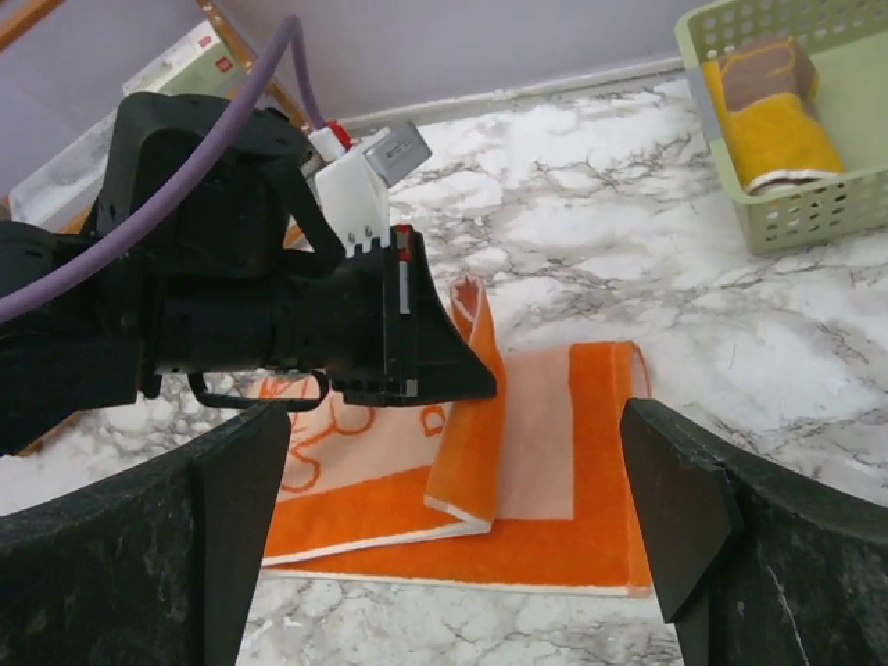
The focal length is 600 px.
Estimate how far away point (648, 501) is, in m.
0.130
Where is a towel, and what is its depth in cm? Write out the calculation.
Pixel: (762, 77)
Endpoints: (721, 130), (814, 101)
Size in pixels = √((814 − 721)² + (130 − 101)²) = 97 px
Real size ≈ 7.6 cm
Depth = focal length × real size / size in pixels = 600 × 7.6 / 97 = 47.0 cm
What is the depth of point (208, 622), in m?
0.104
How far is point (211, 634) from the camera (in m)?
0.105
